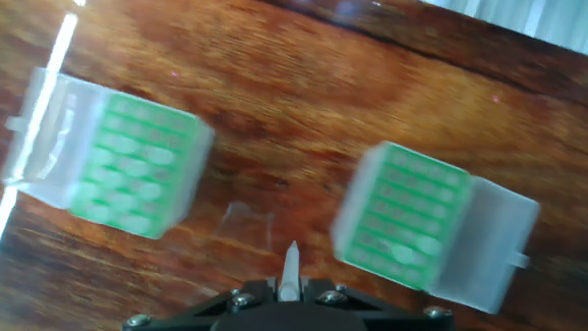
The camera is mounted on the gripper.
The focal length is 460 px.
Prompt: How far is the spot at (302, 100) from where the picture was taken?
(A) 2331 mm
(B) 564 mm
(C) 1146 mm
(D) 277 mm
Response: B

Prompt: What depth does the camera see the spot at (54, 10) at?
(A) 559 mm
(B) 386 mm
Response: A

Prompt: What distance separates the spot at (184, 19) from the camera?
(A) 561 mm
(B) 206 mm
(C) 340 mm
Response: A

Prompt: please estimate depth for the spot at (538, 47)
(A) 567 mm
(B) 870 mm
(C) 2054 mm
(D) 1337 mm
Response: A

